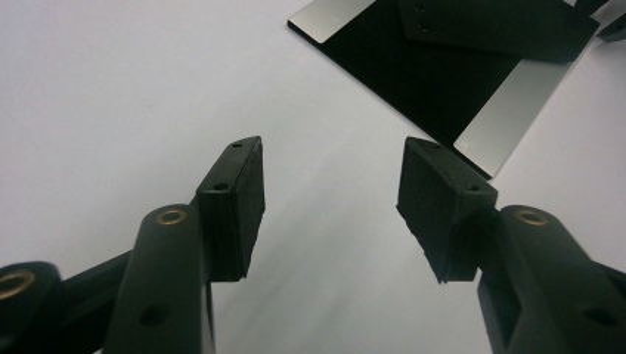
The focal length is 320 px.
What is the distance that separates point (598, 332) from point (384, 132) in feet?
0.49

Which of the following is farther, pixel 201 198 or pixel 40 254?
pixel 40 254

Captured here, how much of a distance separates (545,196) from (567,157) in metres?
0.04

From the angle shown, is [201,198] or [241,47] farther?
[241,47]

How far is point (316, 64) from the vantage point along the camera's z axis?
0.20m

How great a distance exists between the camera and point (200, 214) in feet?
0.25

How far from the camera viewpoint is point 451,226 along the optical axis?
79 mm

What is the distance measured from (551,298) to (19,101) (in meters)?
0.24

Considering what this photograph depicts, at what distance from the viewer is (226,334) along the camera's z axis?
0.14m

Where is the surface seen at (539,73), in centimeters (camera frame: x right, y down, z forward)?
(15.8, -7.2, 22.0)

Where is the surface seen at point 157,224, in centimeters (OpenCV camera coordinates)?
(-3.4, 1.1, 7.1)

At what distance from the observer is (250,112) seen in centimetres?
18.3

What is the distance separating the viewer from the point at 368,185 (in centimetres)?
17.3

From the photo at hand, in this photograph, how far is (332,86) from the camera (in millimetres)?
197

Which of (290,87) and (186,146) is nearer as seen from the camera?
(186,146)

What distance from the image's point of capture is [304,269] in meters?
0.15

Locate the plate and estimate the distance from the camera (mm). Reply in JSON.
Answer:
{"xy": [428, 73], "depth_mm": 207}

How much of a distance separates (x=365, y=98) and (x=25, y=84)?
0.19 m
